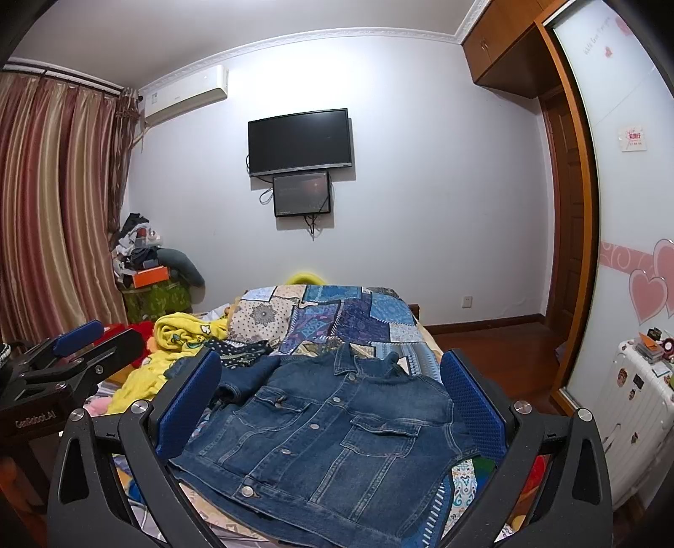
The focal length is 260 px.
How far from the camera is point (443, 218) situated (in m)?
1.726

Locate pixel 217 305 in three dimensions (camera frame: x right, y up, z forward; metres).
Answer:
(-0.925, -0.228, 2.022)

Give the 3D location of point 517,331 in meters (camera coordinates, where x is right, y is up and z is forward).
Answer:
(1.582, -0.446, 1.735)

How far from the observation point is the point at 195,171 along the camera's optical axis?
5.805 feet

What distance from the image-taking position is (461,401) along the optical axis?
0.088 metres

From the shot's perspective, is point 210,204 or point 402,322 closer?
point 402,322

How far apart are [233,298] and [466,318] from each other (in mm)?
1903

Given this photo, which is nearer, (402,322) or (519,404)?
(519,404)

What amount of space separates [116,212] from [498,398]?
264.1 centimetres

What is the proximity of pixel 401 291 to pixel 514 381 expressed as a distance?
105.6 cm

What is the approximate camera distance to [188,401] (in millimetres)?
76

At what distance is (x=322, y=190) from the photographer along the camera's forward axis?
1672mm

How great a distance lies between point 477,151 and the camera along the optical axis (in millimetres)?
1573

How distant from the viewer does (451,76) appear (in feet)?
4.686

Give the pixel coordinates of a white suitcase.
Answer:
[636,417]

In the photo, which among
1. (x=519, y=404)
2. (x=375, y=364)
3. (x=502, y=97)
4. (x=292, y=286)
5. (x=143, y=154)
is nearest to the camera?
(x=519, y=404)

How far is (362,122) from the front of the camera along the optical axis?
160.4 centimetres

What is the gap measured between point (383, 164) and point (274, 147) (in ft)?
2.522
